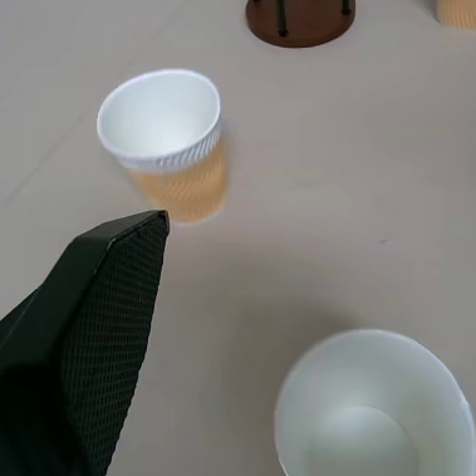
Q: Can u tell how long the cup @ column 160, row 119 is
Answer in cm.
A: 9.4 centimeters, roughly.
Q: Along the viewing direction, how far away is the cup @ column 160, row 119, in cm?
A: Approximately 33.0 centimeters.
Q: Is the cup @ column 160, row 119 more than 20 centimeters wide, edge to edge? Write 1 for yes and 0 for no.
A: 0
